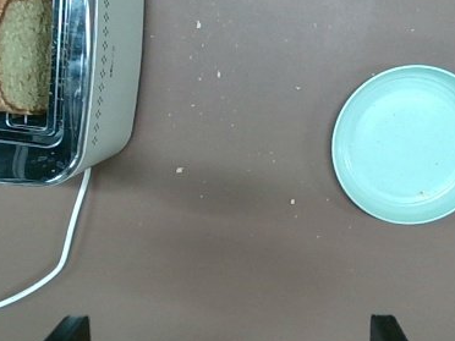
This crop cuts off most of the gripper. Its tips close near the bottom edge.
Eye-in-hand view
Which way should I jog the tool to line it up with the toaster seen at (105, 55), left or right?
left

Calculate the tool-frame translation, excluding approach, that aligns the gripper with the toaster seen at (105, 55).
139 millimeters to the left / 123 millimeters up

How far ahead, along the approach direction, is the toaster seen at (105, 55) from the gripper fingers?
around 297 millimeters

